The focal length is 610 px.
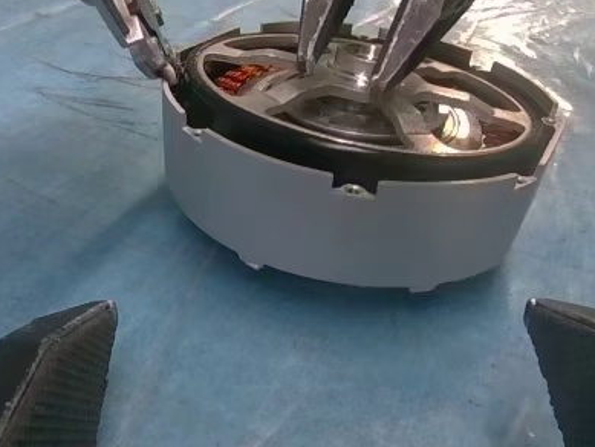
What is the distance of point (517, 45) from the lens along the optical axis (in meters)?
0.302

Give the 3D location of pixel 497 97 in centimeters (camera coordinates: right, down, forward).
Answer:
(4.9, -3.1, 15.5)

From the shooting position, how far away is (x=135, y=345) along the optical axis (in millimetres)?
116

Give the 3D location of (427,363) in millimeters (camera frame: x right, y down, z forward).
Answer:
(26, 28, 122)

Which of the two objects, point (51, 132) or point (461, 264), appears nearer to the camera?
point (461, 264)

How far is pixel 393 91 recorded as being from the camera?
0.138m

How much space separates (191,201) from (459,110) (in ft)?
0.211

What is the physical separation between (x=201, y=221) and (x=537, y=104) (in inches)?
3.33

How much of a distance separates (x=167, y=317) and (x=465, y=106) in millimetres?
83

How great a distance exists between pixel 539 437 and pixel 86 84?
18.0 cm

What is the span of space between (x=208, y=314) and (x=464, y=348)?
0.054 meters

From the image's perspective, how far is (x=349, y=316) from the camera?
5.13 inches

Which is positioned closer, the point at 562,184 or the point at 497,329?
the point at 497,329

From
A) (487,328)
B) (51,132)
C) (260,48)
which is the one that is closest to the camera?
(487,328)

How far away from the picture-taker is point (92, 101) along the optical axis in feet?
0.662

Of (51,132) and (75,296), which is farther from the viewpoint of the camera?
(51,132)

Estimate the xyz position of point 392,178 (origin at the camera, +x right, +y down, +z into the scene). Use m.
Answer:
(0.017, -0.008, 0.110)

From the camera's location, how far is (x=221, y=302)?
0.422ft

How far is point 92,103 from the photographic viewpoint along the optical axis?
0.201m

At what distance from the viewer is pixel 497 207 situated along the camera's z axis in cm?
11.9

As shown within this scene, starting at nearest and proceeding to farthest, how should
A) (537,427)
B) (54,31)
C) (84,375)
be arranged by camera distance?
1. (84,375)
2. (537,427)
3. (54,31)

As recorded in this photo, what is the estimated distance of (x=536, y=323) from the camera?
10.0 centimetres

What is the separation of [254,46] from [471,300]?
8.4 centimetres
